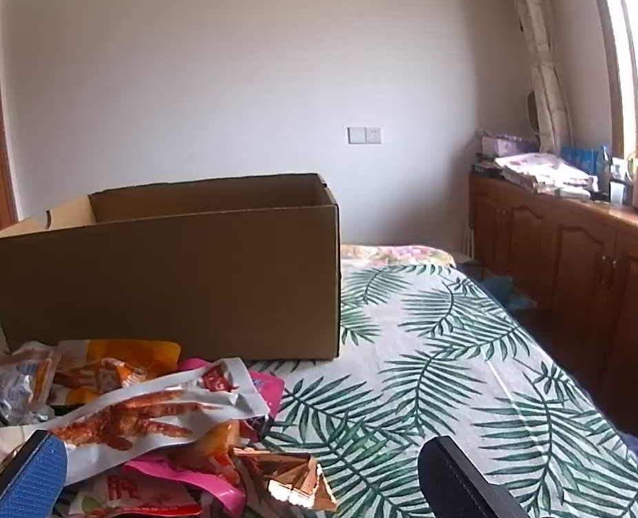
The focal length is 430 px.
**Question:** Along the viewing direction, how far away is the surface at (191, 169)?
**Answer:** 198.5 centimetres, roughly.

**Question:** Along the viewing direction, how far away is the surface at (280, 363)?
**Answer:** 31.9 centimetres, roughly.

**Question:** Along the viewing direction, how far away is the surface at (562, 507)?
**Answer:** 16.9 centimetres, roughly.

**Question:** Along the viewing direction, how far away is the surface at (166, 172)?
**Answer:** 196.9 centimetres, roughly.

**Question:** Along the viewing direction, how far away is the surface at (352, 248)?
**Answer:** 150.6 centimetres, roughly.

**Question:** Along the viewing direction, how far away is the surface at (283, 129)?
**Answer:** 198.7 centimetres, roughly.

